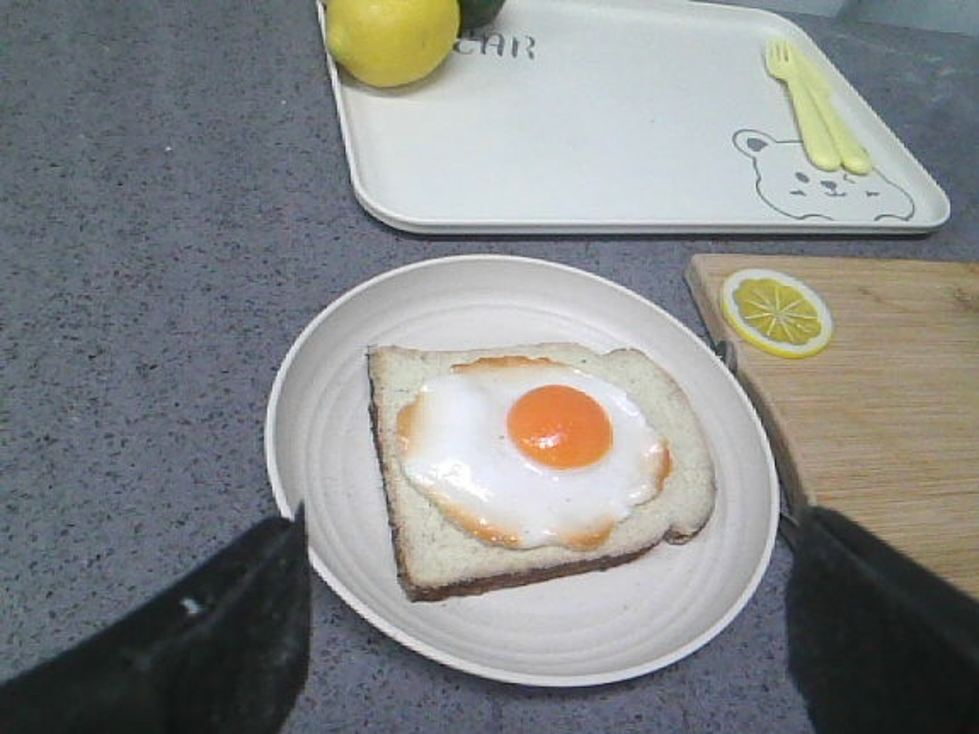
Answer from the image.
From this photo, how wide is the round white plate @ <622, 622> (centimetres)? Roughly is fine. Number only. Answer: 20
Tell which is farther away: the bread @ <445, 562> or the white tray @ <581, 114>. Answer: white tray
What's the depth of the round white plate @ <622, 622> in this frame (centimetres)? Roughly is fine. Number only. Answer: 30
